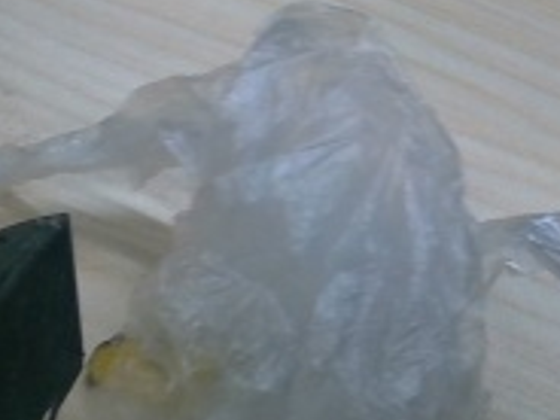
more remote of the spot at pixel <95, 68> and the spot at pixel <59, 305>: The spot at pixel <95, 68>
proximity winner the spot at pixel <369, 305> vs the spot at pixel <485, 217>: The spot at pixel <369, 305>
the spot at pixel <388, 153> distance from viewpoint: 9.7cm
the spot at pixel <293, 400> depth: 8.5cm
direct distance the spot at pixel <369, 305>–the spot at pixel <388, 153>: 2.3cm
